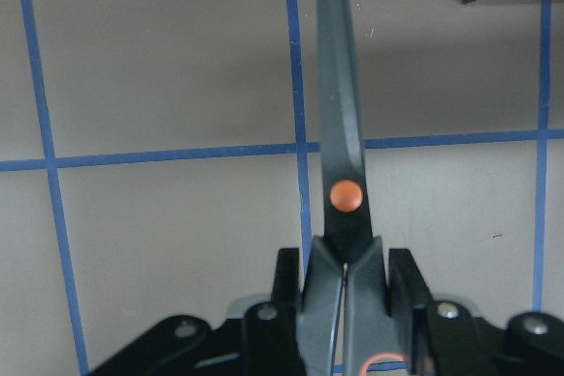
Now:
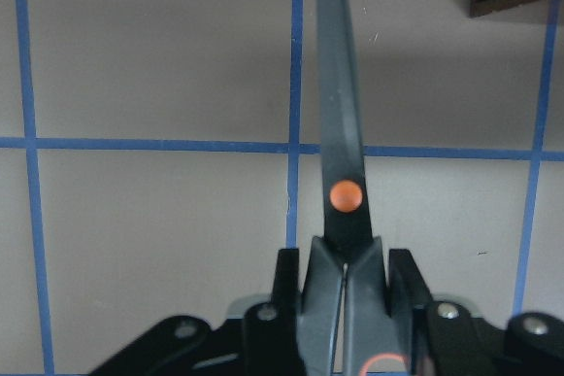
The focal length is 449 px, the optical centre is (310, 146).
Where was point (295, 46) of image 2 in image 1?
[294, 48]
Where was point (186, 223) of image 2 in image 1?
[204, 229]
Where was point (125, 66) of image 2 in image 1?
[133, 82]
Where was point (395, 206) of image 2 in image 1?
[406, 196]
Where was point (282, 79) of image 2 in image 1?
[284, 81]
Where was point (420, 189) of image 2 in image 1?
[429, 178]
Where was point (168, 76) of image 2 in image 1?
[174, 88]
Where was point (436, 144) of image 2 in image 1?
[441, 131]
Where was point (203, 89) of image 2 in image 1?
[209, 98]
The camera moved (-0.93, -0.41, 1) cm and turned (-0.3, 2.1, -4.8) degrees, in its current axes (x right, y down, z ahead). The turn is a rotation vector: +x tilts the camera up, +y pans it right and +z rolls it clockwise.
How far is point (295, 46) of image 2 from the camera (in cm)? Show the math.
In image 1: (294, 48)
Lens distortion: small
Without the rotation = (294, 48) rotated by (0.3, -2.1, 4.8) degrees = (286, 44)
Parallax in x = 286 - 295 = -9 px, too small to triangulate
Depth ≈ 41.1 cm
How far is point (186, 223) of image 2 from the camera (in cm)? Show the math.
In image 1: (204, 229)
Lens distortion: small
Without the rotation = (204, 229) rotated by (0.3, -2.1, 4.8) degrees = (180, 217)
Parallax in x = 180 - 186 = -6 px, too small to triangulate
Depth ≈ 42.8 cm
